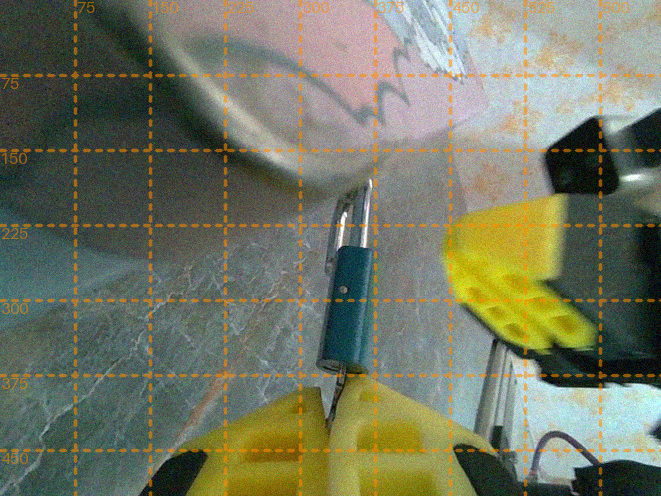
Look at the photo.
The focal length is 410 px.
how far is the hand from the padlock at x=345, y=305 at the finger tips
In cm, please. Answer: 2.5
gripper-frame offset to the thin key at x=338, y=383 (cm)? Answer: right: 0.2 / up: 0.6 / back: 0.2
